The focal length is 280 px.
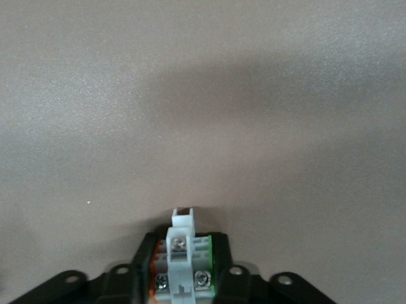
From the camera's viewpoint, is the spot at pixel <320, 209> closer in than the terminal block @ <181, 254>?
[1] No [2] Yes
1
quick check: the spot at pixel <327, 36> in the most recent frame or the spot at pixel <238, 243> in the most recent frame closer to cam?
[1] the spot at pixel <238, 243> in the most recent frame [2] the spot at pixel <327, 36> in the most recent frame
2
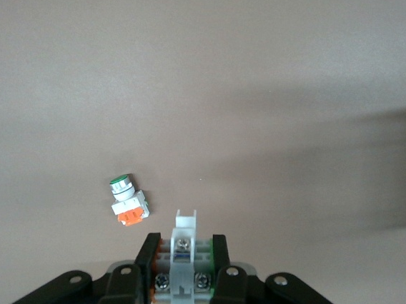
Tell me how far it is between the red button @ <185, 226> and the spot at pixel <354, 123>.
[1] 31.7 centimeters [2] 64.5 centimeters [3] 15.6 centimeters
1
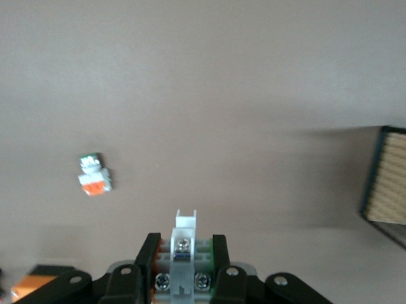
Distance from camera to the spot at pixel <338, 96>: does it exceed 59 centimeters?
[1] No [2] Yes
1
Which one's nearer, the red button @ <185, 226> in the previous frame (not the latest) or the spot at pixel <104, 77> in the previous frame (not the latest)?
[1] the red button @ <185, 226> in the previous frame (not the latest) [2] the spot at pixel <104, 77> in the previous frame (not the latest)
1
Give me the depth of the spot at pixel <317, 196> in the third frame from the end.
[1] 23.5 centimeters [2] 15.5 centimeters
2
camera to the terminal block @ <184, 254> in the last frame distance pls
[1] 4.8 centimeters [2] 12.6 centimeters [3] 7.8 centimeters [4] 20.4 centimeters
2
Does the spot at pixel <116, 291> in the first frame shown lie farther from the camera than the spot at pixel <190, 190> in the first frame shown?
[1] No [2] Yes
1
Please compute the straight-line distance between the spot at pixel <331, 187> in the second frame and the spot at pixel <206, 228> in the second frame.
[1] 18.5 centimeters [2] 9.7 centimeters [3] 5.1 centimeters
1
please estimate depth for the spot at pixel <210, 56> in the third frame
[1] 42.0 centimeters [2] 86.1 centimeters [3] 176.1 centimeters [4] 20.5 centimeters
1
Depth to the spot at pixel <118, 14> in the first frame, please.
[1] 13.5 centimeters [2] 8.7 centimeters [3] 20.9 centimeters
1
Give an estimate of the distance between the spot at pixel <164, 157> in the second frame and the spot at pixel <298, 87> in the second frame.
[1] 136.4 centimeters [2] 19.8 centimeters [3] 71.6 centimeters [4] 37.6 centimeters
2
